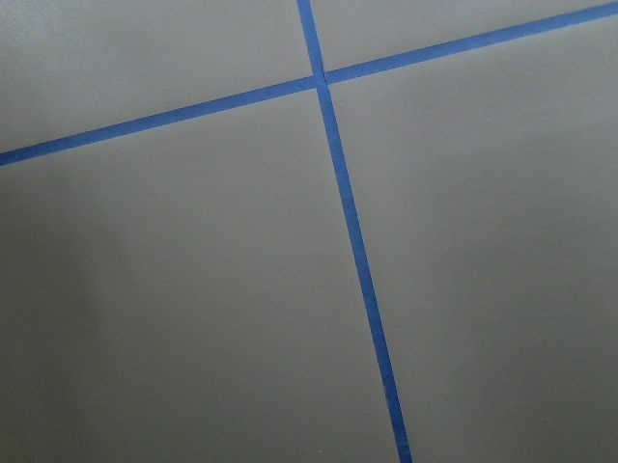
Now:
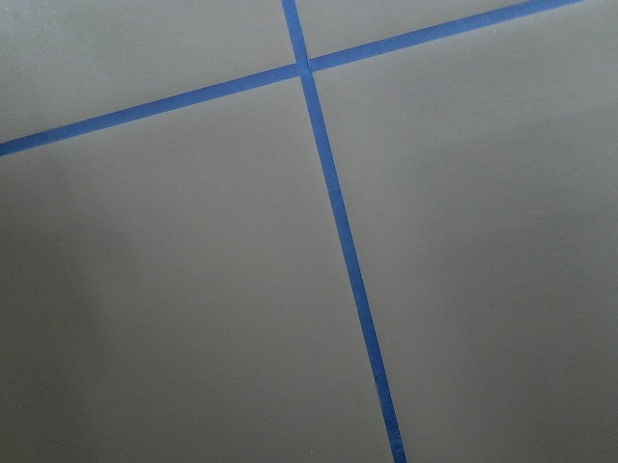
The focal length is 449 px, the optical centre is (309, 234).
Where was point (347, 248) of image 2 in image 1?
[358, 253]
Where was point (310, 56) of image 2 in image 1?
[326, 69]
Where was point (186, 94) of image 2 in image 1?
[207, 103]
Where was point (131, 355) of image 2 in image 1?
[147, 353]
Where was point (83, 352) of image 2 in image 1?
[100, 350]
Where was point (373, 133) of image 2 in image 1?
[385, 143]
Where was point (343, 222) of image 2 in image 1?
[354, 228]
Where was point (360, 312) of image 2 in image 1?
[370, 315]
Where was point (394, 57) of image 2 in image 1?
[406, 71]
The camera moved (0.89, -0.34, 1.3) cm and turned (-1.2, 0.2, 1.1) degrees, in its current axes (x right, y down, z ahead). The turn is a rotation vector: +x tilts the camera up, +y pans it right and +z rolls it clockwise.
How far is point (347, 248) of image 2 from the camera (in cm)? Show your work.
Same point in image 1: (358, 253)
Lens distortion: small
With the camera's turn undone = (358, 253) rotated by (1.2, -0.2, -1.1) degrees = (357, 243)
Shift in x = 357 - 347 = 10 px
Pixels from centre = 357 - 309 = 48 px
Depth = (focal length * move right - pixels from centre * move ahead) / shift = (449 * 0.89 - 48 * 1.3) / 10 = (399.61 - 62.4) / 10 = 337.21 / 10 = 33.7 cm
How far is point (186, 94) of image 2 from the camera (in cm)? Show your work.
Same point in image 1: (207, 103)
Lens distortion: small
With the camera's turn undone = (207, 103) rotated by (1.2, -0.2, -1.1) degrees = (202, 95)
Shift in x = 202 - 186 = 16 px
Pixels from centre = 202 - 309 = -107 px
Depth = (focal length * move right - pixels from centre * move ahead) / shift = (449 * 0.89 - (-107) * 1.3) / 16 = (399.61 - (-139.1)) / 16 = 538.71 / 16 = 33.7 cm
